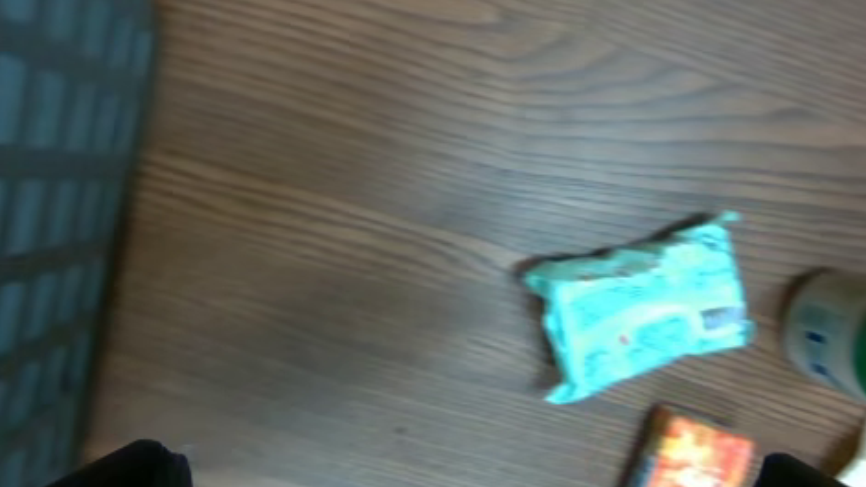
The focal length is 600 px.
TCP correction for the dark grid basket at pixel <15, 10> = Left 13.1 cm, up 6.4 cm
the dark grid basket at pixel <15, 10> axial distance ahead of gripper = 11.5 cm
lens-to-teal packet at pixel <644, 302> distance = 31.7 cm
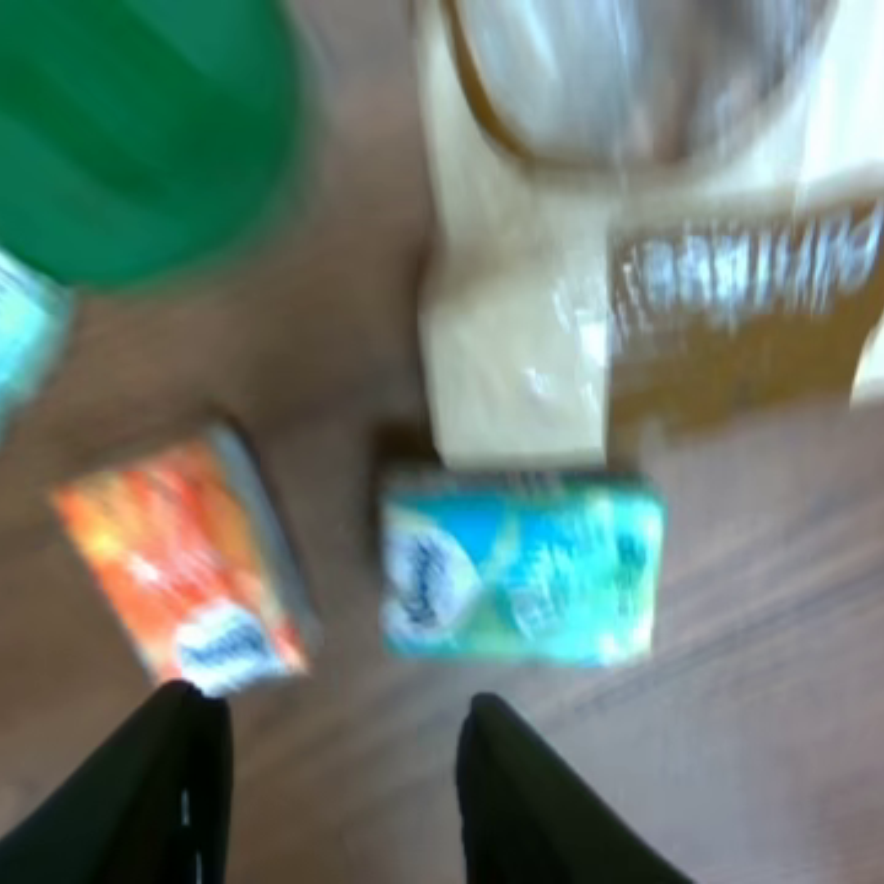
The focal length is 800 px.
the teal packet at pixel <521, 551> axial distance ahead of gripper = 10.9 cm
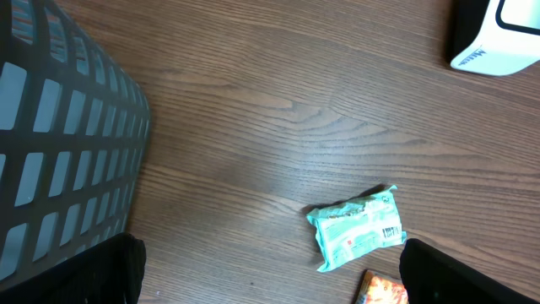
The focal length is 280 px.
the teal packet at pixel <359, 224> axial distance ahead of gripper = 19.1 cm
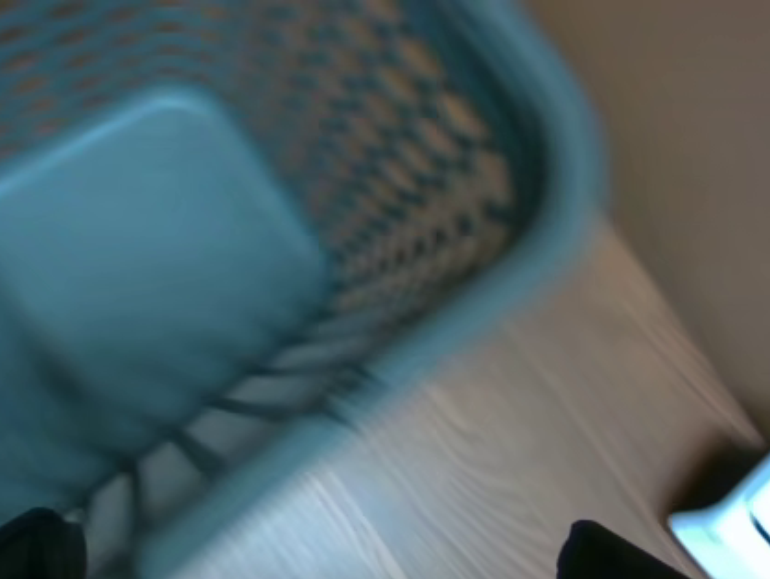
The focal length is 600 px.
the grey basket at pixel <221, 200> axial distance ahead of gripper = 39.8 cm
